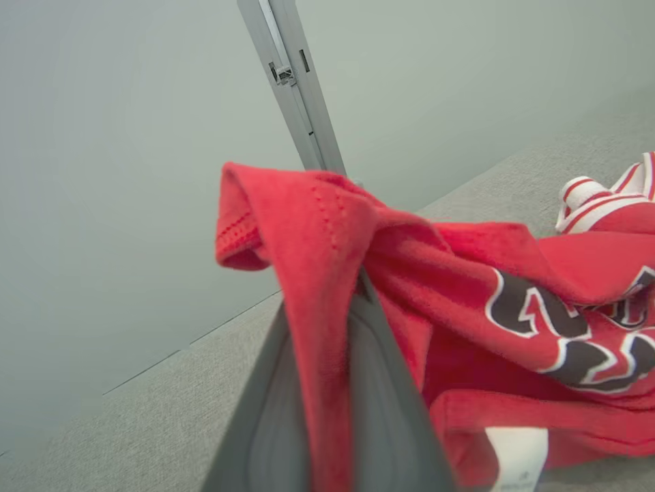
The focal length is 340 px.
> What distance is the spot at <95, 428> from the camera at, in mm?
Around 277 millimeters.
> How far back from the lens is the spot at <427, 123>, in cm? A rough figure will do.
Around 68 centimeters.
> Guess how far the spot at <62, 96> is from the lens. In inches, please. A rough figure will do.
Around 17 inches.
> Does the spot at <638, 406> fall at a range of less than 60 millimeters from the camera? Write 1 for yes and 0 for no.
0
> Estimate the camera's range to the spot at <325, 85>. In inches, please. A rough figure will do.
Around 23 inches.
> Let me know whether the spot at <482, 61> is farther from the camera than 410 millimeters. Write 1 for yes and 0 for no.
1
